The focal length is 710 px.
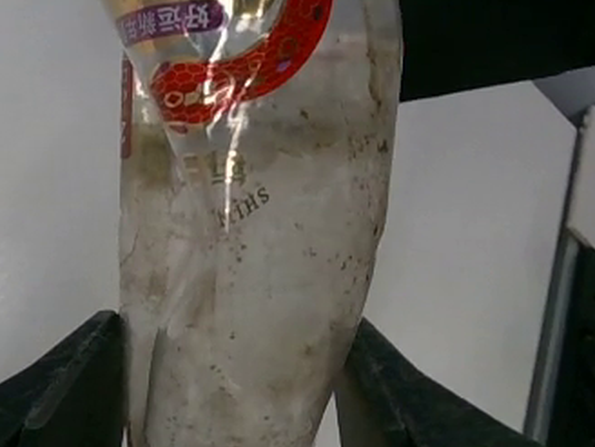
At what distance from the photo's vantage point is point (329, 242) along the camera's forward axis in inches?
4.10

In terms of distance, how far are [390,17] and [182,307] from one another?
52 millimetres

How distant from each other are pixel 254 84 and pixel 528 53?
0.285 ft

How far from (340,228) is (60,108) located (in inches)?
9.83

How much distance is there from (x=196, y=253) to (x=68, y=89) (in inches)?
9.81

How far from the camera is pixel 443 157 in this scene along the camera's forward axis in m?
0.496

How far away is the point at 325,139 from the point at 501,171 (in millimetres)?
462

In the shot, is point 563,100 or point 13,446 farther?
point 563,100

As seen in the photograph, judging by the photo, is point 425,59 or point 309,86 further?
point 425,59

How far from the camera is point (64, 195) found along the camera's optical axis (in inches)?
11.83

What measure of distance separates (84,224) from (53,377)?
0.205m

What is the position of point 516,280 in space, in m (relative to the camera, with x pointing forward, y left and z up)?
(0.482, -0.146, -0.039)

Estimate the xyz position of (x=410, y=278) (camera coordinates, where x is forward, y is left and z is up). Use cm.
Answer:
(41.6, -6.5, -3.2)

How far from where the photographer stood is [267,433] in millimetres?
110

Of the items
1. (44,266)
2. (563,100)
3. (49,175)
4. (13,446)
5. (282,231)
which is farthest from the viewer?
(563,100)

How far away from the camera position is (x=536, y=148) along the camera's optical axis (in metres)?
0.587

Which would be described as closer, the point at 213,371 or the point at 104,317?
the point at 213,371

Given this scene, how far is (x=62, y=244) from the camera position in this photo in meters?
0.289

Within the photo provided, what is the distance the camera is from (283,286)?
10.5 centimetres

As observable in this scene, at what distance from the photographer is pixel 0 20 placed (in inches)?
12.63

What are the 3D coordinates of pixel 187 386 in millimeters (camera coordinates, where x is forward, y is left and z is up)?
(108, 17, -25)

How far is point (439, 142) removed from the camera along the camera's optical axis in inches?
19.69

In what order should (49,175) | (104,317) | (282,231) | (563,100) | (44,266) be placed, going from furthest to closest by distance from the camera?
(563,100) > (49,175) > (44,266) > (104,317) > (282,231)
